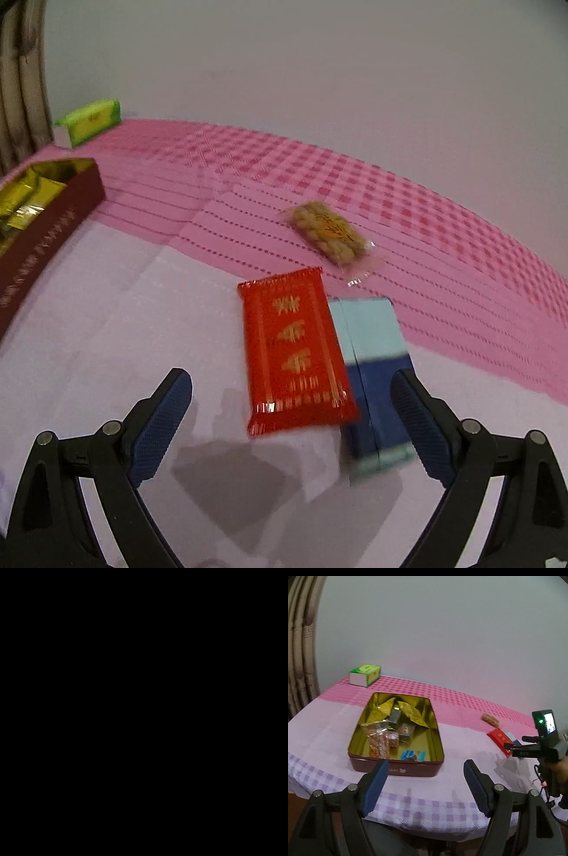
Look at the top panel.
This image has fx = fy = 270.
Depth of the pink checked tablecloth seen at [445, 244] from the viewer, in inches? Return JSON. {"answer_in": 10.3}
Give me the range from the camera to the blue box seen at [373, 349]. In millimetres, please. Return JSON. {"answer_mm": 151}
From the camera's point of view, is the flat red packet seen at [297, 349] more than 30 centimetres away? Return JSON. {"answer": false}
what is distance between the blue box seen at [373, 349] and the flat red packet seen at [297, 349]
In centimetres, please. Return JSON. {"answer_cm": 4.6}
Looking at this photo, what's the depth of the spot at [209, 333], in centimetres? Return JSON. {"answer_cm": 16.6}
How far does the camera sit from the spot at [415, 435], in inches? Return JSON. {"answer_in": 3.0}
